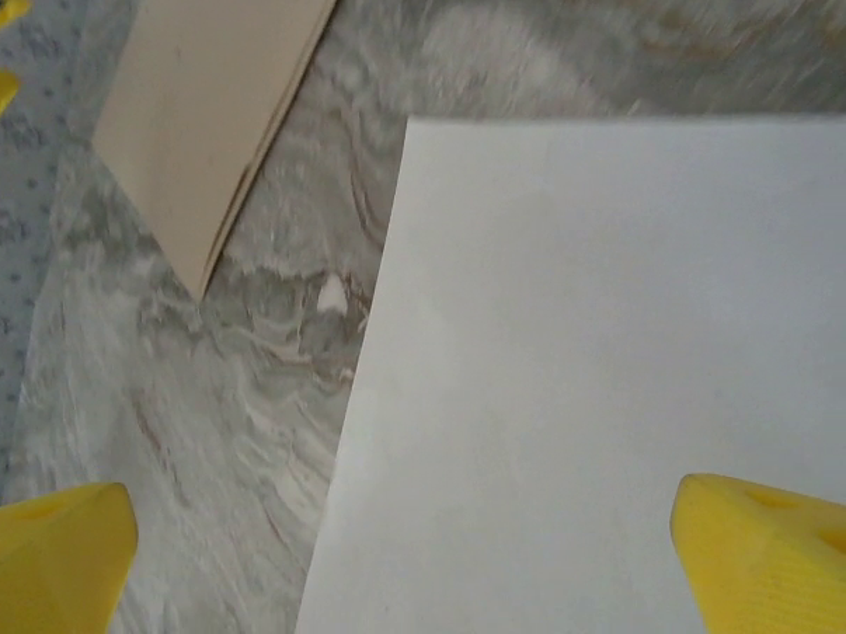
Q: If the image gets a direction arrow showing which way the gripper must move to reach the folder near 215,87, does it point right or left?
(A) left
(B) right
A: (A)
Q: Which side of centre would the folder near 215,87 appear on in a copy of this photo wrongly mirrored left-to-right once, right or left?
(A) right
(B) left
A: (A)
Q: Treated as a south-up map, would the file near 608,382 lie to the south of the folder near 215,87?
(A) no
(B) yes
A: (A)
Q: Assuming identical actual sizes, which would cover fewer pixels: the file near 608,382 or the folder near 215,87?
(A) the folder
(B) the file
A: (A)
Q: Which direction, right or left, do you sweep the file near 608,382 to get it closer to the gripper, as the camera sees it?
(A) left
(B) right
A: (A)
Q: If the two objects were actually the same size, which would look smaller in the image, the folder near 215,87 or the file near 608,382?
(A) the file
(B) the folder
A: (B)
